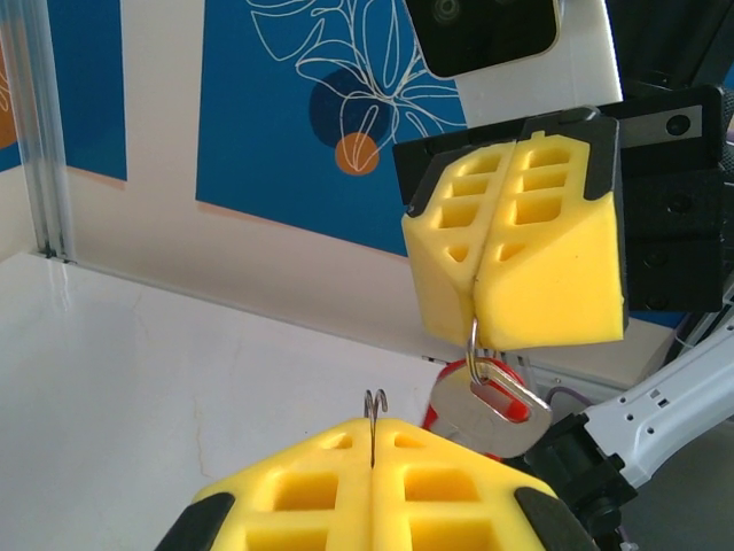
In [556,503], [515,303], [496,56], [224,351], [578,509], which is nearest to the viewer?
[556,503]

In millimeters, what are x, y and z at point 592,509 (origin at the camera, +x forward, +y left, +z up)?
(386, -194, -202)

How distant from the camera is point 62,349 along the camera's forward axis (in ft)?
1.806

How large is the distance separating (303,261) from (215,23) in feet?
1.138

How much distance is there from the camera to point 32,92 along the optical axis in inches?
24.48

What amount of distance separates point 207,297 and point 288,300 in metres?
0.147

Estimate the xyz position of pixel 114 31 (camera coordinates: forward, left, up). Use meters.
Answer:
(0.590, 0.335, 0.321)

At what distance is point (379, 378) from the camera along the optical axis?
63.7 cm

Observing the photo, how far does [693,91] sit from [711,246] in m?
0.046

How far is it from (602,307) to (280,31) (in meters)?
0.587

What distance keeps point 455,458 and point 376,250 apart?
627 mm

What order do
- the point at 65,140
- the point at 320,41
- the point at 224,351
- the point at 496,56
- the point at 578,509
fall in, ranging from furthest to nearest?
the point at 65,140 → the point at 224,351 → the point at 320,41 → the point at 578,509 → the point at 496,56

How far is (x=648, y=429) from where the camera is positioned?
387mm

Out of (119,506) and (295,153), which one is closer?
(119,506)

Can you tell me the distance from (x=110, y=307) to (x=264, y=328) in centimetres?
21.6

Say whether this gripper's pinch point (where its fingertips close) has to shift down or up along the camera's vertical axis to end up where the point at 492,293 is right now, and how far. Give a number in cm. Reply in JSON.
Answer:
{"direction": "up", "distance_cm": 3.1}

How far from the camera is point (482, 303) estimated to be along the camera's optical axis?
0.090 metres

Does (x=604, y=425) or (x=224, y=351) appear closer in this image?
(x=604, y=425)

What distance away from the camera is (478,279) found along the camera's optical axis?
9.1cm

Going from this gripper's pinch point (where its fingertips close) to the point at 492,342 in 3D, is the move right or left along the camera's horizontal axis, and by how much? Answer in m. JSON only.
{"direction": "right", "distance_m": 0.024}

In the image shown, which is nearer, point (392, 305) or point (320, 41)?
point (320, 41)

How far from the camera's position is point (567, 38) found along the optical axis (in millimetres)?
140

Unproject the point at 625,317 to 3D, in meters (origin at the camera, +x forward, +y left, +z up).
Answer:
(0.106, -0.061, -0.010)

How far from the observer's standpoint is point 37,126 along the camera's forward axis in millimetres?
645

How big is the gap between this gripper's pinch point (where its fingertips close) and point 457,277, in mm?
38

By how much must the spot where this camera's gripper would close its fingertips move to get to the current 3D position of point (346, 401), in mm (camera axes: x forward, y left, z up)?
(492, 29, -129)

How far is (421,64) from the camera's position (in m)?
0.564
